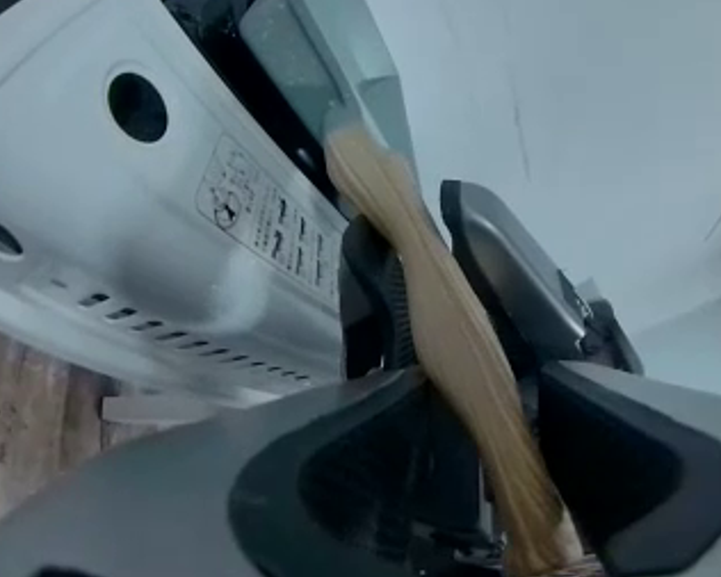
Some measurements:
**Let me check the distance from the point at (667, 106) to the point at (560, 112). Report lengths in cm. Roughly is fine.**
Approximately 36 cm

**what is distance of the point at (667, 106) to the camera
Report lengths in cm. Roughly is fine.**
Approximately 61 cm

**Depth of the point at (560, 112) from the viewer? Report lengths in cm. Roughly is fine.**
Approximately 67 cm

